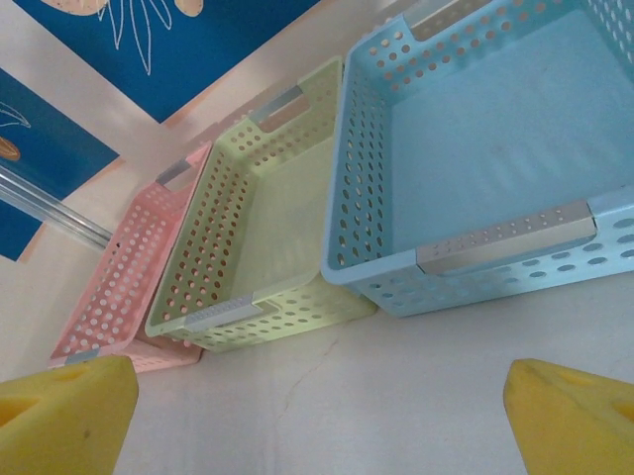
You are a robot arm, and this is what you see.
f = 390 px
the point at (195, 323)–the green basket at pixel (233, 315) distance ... 1.5 in
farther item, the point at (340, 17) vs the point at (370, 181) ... the point at (340, 17)
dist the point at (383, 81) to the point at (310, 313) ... 10.6 in
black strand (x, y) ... not in view
